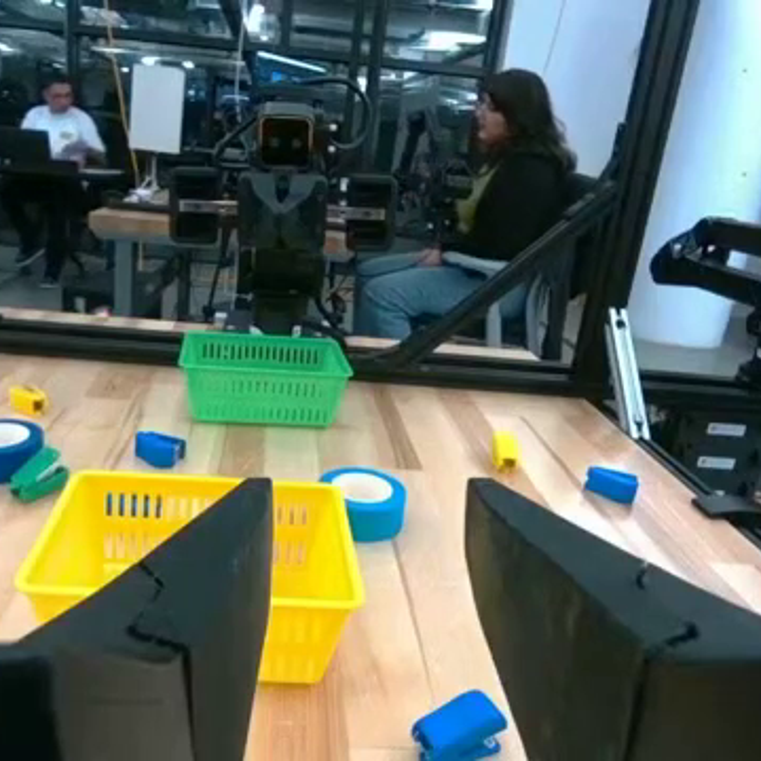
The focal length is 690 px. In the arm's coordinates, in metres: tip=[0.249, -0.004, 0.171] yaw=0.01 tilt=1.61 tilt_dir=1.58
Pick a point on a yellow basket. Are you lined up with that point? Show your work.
Yellow basket: at (98, 540)
Spot straight below the gripper: below the image
Offset right in the image ~ -0.118 m
Offset up in the image ~ 0.244 m
Image right, in the arm's axes = (cos(yaw), sin(yaw)) = (cos(0.01), sin(0.01)) = (1.000, 0.010)
Image up, in the arm's axes = (-sin(yaw), cos(yaw)) = (-0.010, 1.000)
Move = offset right * image right + offset up * image up = -0.118 * (1.000, 0.010) + 0.244 * (-0.010, 1.000) = (-0.120, 0.243) m
New position = tip + move = (0.249, -0.004) + (-0.120, 0.243) = (0.129, 0.239) m
Length of the move = sqrt((-0.120)**2 + 0.243**2) = 0.271 m
Lined up (within 0.02 m)? 0.271 >= 0.02, so no
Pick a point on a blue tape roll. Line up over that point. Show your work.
Blue tape roll: at (375, 493)
Spot straight below the gripper: below the image
Offset right in the image ~ 0.047 m
Offset up in the image ~ 0.331 m
Image right, in the arm's axes = (cos(yaw), sin(yaw)) = (cos(0.01), sin(0.01)) = (1.000, 0.010)
Image up, in the arm's axes = (-sin(yaw), cos(yaw)) = (-0.010, 1.000)
Move = offset right * image right + offset up * image up = 0.047 * (1.000, 0.010) + 0.331 * (-0.010, 1.000) = (0.044, 0.331) m
New position = tip + move = (0.249, -0.004) + (0.044, 0.331) = (0.293, 0.327) m
Length of the move = sqrt(0.044**2 + 0.331**2) = 0.334 m
Already lined up (within 0.02 m)? 0.334 >= 0.02, so no
